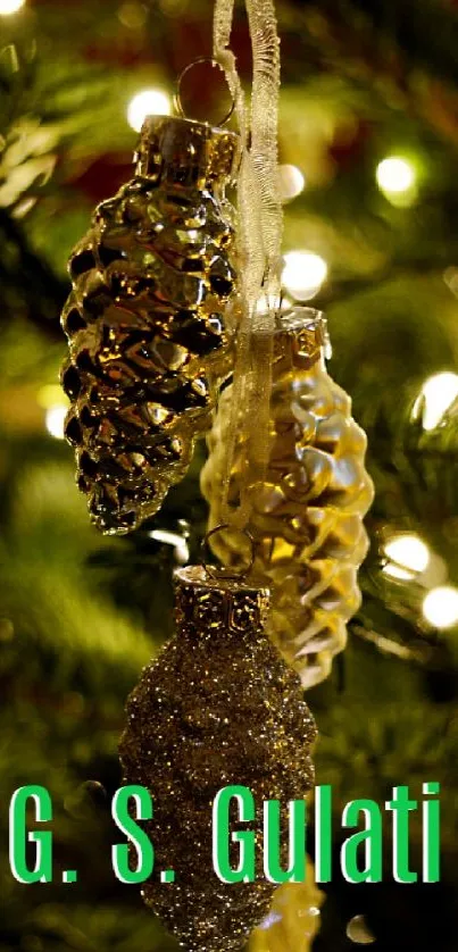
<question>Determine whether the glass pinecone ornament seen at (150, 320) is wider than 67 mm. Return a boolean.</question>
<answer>False</answer>
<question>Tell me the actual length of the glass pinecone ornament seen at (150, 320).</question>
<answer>About 68 mm, I think.</answer>
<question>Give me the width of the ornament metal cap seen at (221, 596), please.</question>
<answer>Looks like 16 mm.</answer>
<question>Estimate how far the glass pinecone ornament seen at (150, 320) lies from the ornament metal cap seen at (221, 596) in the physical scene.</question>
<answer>Just about 50 mm.</answer>
